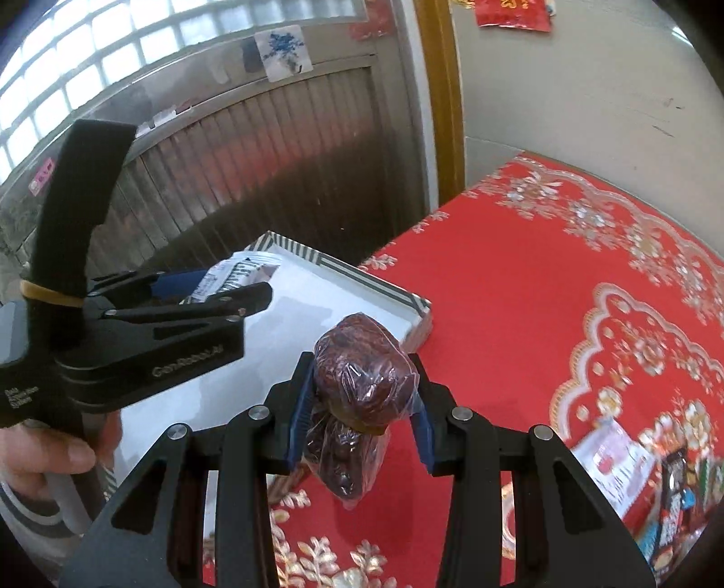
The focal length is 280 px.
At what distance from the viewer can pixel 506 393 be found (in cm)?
17.7

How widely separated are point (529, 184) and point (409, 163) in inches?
11.18

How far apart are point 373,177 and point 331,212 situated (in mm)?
119

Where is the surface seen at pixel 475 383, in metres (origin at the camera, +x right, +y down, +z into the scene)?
(0.088, 0.066, 0.189)

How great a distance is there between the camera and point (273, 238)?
324 millimetres

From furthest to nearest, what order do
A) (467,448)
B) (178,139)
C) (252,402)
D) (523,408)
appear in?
(178,139)
(252,402)
(523,408)
(467,448)

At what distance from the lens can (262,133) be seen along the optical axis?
330 mm

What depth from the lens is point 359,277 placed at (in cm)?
24.4

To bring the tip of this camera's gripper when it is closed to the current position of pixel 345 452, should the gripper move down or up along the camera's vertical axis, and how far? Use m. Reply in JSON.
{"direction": "down", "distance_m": 0.024}

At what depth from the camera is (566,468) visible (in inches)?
1.86

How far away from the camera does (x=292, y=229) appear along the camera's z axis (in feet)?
1.469

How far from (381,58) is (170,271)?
1.673 ft

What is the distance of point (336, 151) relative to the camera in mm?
429

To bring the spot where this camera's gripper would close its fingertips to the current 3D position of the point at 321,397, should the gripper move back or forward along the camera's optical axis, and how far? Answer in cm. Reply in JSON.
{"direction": "back", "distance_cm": 2.8}

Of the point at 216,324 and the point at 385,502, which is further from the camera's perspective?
the point at 385,502

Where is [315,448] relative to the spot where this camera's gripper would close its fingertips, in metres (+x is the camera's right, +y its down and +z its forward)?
(-0.019, 0.027, -0.027)

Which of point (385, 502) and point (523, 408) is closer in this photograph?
point (385, 502)

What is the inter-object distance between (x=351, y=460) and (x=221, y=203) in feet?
1.205

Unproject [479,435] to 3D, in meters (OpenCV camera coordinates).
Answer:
(0.034, 0.039, 0.065)

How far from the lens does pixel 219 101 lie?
0.257m

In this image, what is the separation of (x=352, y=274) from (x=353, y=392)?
16.8 centimetres

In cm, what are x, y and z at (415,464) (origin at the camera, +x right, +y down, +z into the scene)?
(3.8, 11.3, 16.0)

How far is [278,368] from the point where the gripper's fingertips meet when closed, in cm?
12.4

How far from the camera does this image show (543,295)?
225 mm

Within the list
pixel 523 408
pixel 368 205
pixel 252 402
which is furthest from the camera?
pixel 368 205

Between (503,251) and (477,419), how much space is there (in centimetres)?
24.9

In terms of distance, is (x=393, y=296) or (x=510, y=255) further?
(x=510, y=255)
